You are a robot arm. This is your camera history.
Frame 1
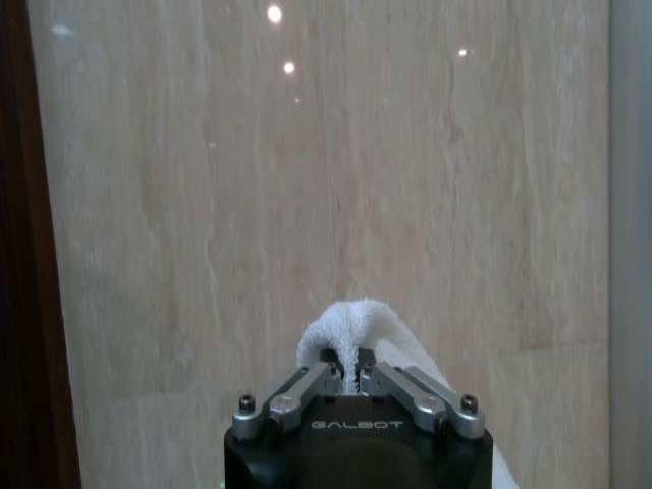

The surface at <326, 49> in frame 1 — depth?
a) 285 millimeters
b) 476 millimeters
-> a
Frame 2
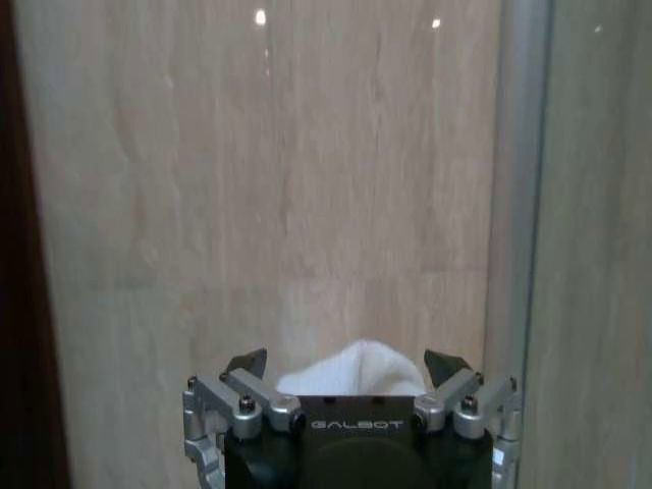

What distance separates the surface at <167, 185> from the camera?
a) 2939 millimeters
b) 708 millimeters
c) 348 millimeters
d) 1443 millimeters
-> c
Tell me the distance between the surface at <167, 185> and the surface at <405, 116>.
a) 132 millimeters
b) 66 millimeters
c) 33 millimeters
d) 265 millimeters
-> d
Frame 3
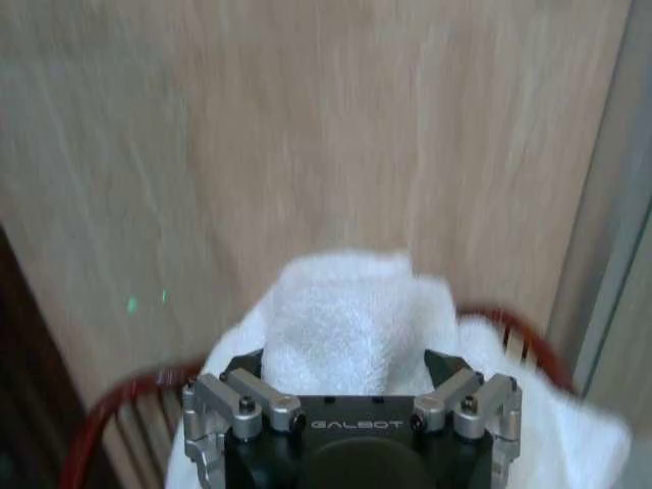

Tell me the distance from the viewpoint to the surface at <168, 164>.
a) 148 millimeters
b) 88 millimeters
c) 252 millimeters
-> c
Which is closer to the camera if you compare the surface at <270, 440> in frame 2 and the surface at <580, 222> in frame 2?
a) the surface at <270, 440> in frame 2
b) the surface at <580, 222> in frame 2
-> a
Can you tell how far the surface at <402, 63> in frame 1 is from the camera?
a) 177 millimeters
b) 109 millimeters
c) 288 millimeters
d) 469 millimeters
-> c
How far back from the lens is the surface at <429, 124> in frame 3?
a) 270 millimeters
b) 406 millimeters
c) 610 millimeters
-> a
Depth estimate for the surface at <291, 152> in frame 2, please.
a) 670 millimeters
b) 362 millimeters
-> b
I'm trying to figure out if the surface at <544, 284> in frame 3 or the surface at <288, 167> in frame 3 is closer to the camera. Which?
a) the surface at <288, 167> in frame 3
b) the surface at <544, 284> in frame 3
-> a
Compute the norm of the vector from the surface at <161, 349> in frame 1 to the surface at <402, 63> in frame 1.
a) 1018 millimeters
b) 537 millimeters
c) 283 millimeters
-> c
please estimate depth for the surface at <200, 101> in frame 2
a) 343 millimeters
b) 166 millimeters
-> a
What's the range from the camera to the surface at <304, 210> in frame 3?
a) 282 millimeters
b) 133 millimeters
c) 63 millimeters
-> a
